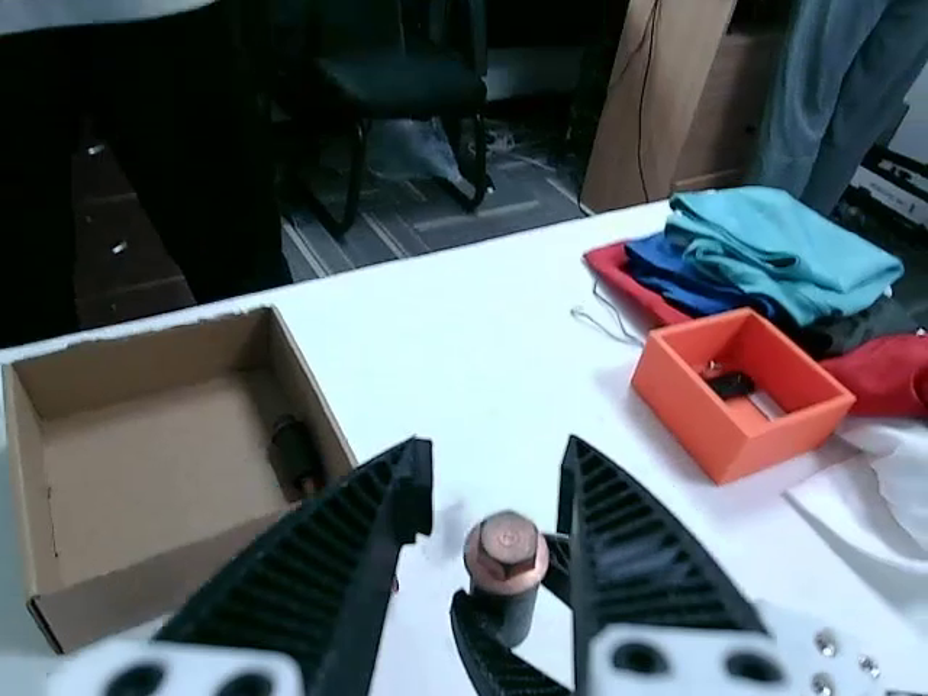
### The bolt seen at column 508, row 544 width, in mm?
Around 15 mm across.

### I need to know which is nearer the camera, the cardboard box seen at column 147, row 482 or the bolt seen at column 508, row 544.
It looks like the bolt is nearer.

